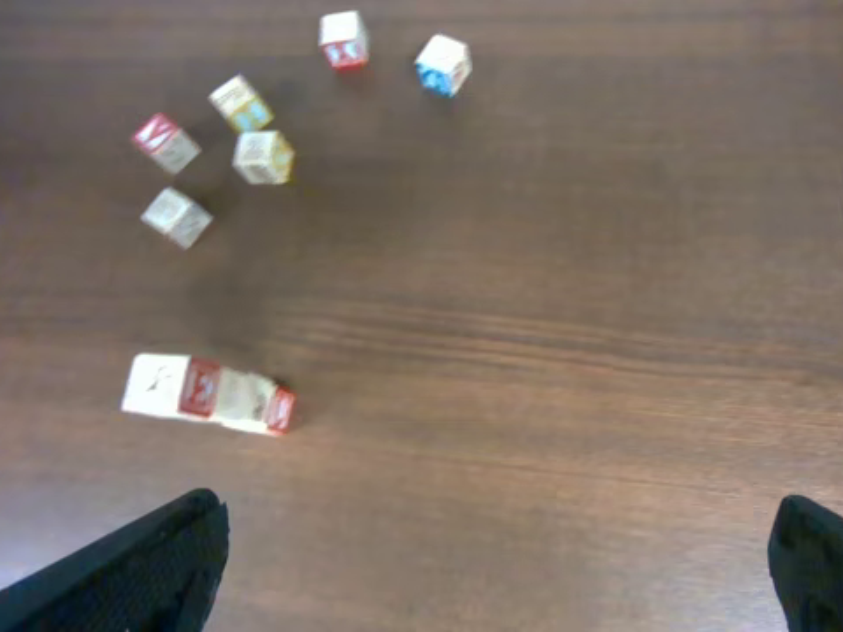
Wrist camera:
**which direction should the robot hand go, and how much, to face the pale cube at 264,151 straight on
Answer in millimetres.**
184 left, then 2 up

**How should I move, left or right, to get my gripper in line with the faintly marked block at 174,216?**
left

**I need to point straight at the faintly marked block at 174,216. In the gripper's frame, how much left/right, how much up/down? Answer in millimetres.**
249 left, then 41 down

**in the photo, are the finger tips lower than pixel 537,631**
no

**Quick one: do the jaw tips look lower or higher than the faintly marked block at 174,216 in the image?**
lower

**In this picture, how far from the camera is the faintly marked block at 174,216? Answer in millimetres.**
435

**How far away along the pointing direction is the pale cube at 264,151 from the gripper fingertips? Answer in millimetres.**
384

